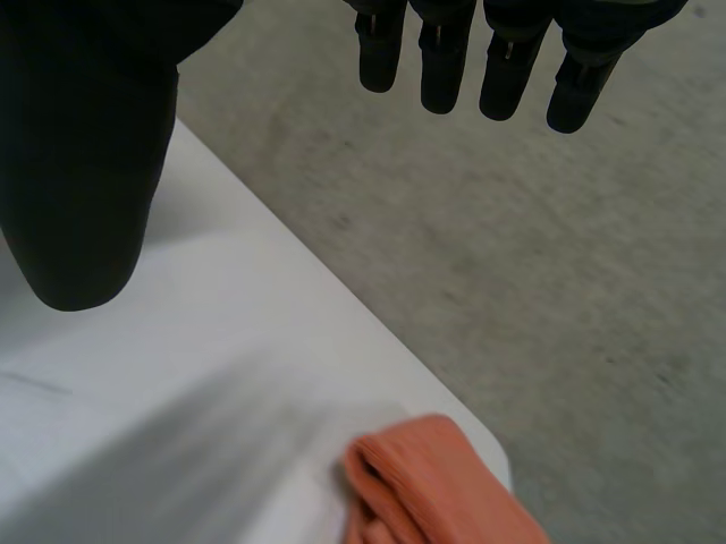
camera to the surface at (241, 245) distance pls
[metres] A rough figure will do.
About 0.56 m from the camera.
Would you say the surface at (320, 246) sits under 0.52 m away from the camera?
no
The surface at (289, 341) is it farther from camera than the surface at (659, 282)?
no
